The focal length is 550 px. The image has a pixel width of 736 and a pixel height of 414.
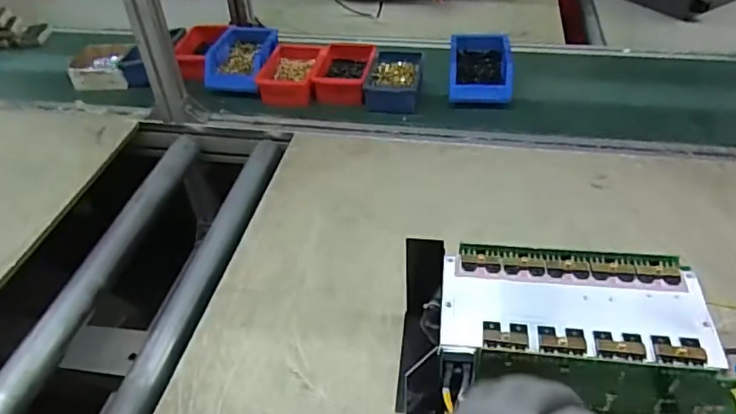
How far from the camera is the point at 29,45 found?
4.081 ft

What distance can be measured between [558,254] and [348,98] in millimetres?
564

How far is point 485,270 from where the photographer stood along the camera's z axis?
522 mm

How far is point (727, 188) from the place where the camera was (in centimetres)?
77.0

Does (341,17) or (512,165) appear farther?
(341,17)

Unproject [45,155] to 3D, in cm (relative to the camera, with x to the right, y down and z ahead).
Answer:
(-53.1, -8.4, 90.4)

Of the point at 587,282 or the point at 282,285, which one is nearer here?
the point at 587,282

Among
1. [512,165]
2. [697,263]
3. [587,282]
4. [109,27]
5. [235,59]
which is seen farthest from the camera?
[109,27]

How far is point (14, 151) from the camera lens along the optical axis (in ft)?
3.050

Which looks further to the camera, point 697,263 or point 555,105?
point 555,105

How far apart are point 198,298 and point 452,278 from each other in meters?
0.355

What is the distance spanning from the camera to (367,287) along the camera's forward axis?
675mm

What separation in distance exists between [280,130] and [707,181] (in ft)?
2.166

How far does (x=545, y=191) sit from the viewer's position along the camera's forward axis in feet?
2.591

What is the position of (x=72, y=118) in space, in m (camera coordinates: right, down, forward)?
(-0.526, -0.157, 0.981)

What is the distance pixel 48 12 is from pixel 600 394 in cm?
152.9

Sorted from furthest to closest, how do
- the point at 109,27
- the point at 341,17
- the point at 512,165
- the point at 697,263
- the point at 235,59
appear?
the point at 109,27, the point at 341,17, the point at 235,59, the point at 512,165, the point at 697,263

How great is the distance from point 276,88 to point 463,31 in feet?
1.480

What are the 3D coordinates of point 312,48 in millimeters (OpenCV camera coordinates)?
(-108, -305, 1061)

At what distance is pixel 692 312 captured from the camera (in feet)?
1.568

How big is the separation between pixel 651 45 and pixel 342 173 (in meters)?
0.704

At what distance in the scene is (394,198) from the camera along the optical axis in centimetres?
78.5

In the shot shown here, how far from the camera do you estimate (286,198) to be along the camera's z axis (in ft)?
2.577
